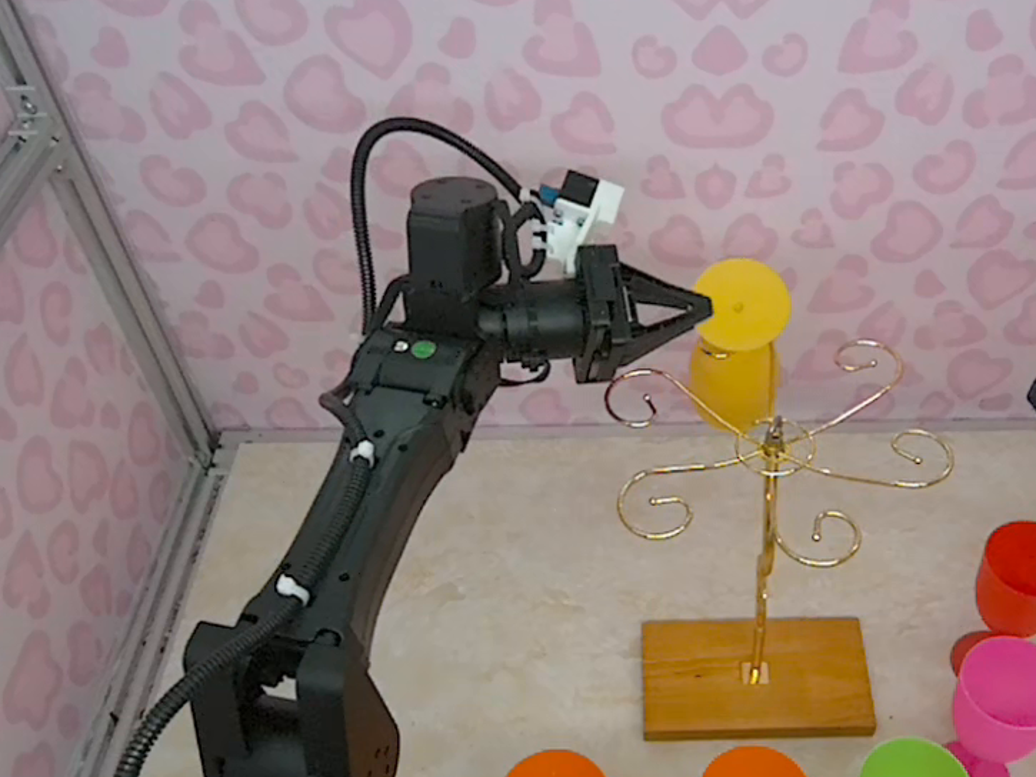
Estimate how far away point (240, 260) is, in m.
1.084
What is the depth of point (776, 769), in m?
0.785
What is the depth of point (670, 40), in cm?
92.7
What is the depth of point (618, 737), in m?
0.983
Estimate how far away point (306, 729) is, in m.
0.562
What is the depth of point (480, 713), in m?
1.007
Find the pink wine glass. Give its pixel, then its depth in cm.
(1008, 702), 82.0 cm
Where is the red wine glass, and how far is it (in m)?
(1026, 574), 0.916 m
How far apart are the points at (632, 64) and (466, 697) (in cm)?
59.7
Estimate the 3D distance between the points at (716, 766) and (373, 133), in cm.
51.7
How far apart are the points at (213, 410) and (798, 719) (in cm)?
76.3
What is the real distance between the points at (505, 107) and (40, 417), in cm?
51.0
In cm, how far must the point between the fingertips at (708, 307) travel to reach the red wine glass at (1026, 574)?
36.6
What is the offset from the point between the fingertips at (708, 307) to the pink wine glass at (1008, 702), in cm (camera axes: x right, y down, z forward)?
23.1, 29.7, 2.5
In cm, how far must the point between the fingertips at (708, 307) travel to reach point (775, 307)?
5.2
